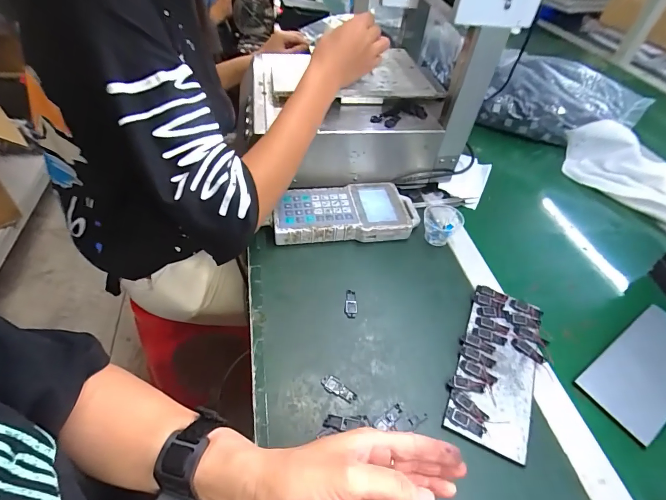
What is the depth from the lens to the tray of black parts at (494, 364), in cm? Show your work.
Opposite edges: (508, 295), (479, 445)
True size across the view ≈ 17.6 cm
Size in the image = √((508 - 479)² + (445 - 295)²) = 153 px
Focal length ≈ 350 px
Distance from the camera = focal length × true size / size in the image = 350 × 17.6 / 153 = 40.3 cm
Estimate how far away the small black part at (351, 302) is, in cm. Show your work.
Opposite edges: (350, 290), (350, 318)
True size across the view ≈ 3.7 cm
Size in the image = 318 - 290 = 28 px
Distance from the camera = focal length × true size / size in the image = 350 × 3.7 / 28 = 46.2 cm
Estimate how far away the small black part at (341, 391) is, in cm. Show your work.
Opposite edges: (323, 377), (352, 402)
True size across the view ≈ 4.1 cm
Size in the image = √((352 - 323)² + (402 - 377)²) = 38 px
Distance from the camera = focal length × true size / size in the image = 350 × 4.1 / 38 = 37.8 cm
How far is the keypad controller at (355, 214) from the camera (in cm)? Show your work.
Opposite edges: (273, 221), (418, 214)
True size across the view ≈ 22.7 cm
Size in the image = √((418 - 273)² + (221 - 214)²) = 145 px
Distance from the camera = focal length × true size / size in the image = 350 × 22.7 / 145 = 54.8 cm
